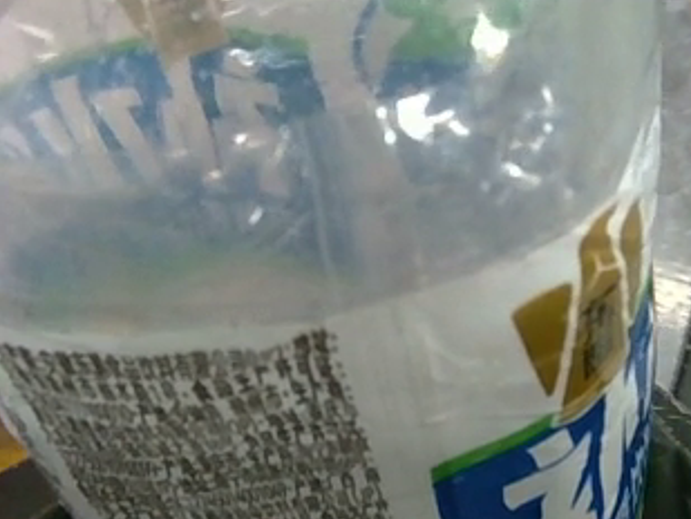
1. Length of the straight line joining the surface at (x=97, y=361) and the surface at (x=683, y=385)?
about 36.0 cm
2. How far does the camera sit from the surface at (x=110, y=365)?
about 6.2 cm
3. Depth reading at the surface at (x=683, y=385)?
about 37.7 cm
4. is the surface at (x=667, y=439) further away than 6.1 cm from cam
yes
5. How much is the distance from the surface at (x=191, y=376) to the surface at (x=667, y=439)?
about 6.2 cm
6. Give the depth of the surface at (x=289, y=379) relative to the camera.
about 5.9 cm
7. What's the depth of the surface at (x=191, y=376) in this frame?
about 6.0 cm
8. Compute the depth of the surface at (x=97, y=361) in camera coordinates.
about 6.2 cm
